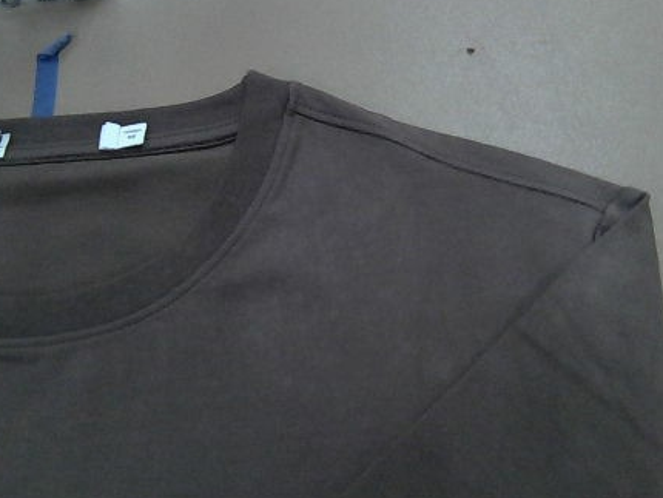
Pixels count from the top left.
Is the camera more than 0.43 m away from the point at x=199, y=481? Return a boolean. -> False
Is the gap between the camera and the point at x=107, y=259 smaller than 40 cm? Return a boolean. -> True
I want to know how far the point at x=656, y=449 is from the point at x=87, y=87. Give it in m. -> Looks like 0.263 m.
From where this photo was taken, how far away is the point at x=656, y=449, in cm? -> 23.4 cm, roughly.
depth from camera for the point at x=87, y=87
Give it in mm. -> It's roughly 310 mm from the lens.
